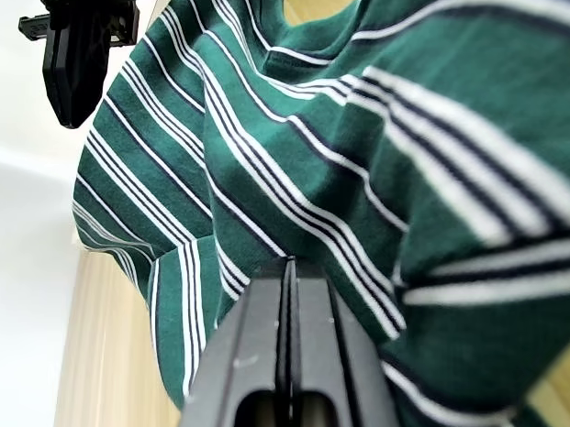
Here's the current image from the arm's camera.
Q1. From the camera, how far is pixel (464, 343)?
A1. It's about 5.3 centimeters away.

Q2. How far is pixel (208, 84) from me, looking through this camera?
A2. The camera is 14.9 centimeters from pixel (208, 84).

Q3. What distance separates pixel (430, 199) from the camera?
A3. Somewhere near 6.3 centimeters.

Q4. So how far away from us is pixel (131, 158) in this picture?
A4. I'd estimate 15.5 centimeters.

